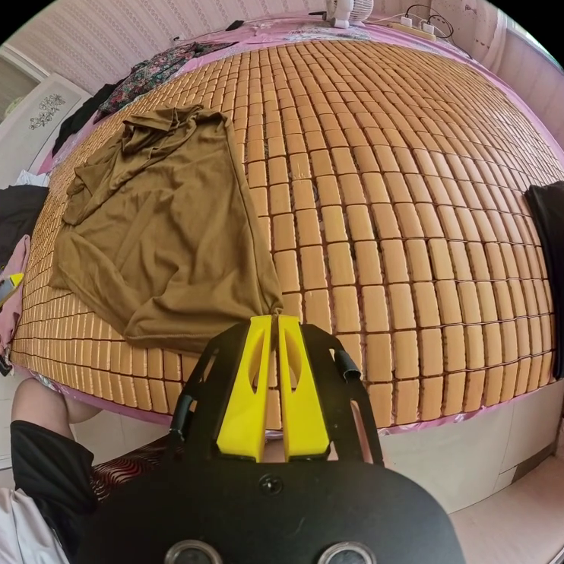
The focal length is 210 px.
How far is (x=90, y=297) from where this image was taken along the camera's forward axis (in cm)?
26.9

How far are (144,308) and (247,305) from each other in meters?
0.14

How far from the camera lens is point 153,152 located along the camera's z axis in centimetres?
32.5

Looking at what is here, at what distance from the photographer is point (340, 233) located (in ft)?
0.71

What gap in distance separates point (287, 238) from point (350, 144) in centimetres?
16.3

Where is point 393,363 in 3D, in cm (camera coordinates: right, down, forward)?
(10.5, 7.3, 17.4)

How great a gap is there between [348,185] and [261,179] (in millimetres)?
105

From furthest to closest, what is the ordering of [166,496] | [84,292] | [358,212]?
[84,292], [358,212], [166,496]

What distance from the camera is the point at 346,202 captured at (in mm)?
227

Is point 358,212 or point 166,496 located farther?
point 358,212

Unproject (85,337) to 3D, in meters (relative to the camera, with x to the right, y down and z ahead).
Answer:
(-0.325, 0.078, 0.252)

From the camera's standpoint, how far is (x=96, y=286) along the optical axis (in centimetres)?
27.0

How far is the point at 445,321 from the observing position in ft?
0.57

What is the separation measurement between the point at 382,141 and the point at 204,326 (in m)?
0.33

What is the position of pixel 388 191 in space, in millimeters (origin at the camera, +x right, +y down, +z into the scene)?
(124, -109, 225)

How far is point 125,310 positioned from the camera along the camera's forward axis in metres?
0.24

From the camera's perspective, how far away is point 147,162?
0.33 meters

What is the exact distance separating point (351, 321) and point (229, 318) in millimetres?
120

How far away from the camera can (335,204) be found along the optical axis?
22.8 centimetres

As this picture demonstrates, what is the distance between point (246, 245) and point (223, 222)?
5.2 cm

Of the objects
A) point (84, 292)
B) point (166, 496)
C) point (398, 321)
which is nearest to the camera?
point (166, 496)

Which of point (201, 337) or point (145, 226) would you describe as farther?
point (145, 226)

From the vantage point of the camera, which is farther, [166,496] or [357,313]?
[357,313]
